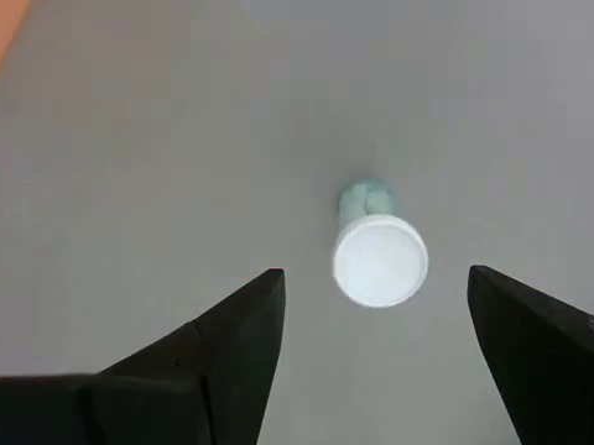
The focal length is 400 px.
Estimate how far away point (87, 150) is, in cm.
16.9
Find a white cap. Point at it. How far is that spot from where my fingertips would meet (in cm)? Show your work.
Where the fingertips would meet: at (385, 287), depth ≈ 10.9 cm
White cap: at (380, 255), depth ≈ 12.0 cm
Forward = object depth - fingertip depth = 12.0 - 10.9 = 1.1 cm
Right of the fingertips ≈ 0.0 cm
Down from the fingertips ≈ -0.8 cm
Total distance = sqrt(forward^2 + right^2 + down^2) = sqrt(1.1^2 + 0.0^2 + (-0.8)^2) = 1.4 cm
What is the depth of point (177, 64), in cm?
15.7
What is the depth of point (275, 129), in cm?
16.4
